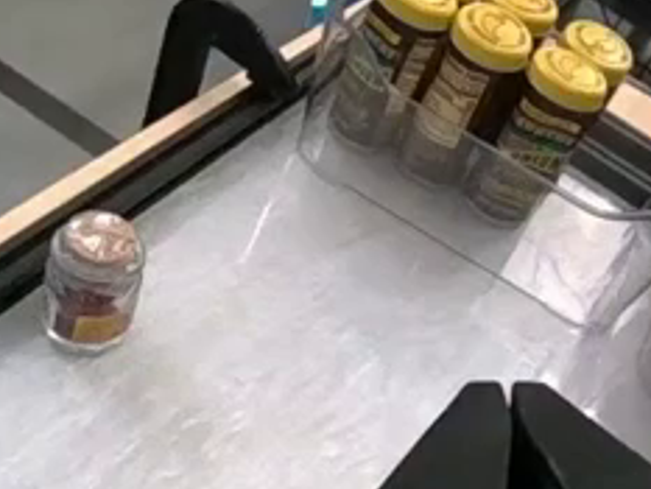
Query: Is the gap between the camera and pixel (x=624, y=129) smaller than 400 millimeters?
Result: no
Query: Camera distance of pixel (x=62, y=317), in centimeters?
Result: From the lens, pixel (x=62, y=317) is about 42.0 centimeters away.
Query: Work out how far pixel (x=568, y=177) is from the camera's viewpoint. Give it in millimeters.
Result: Pixel (x=568, y=177) lies at roughly 649 millimeters from the camera.
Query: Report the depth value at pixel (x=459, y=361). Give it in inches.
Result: The camera sees pixel (x=459, y=361) at a depth of 19.4 inches.
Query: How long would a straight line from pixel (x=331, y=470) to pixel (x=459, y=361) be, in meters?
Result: Measured in 3D, the distance from pixel (x=331, y=470) to pixel (x=459, y=361) is 0.107 meters.
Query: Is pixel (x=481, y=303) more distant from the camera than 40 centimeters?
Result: yes
